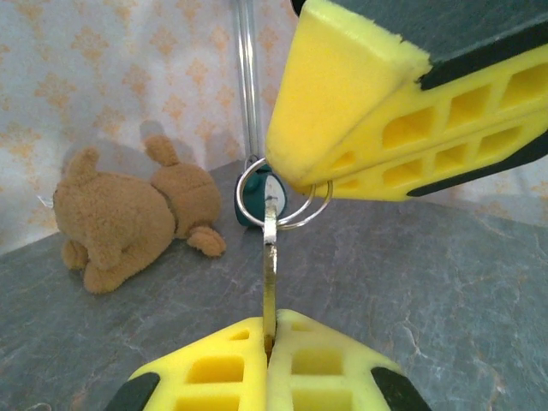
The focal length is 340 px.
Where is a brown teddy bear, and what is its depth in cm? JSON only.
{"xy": [118, 220], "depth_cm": 39.3}
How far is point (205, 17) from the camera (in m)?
0.701
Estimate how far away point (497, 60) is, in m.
0.056
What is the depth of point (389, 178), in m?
0.089
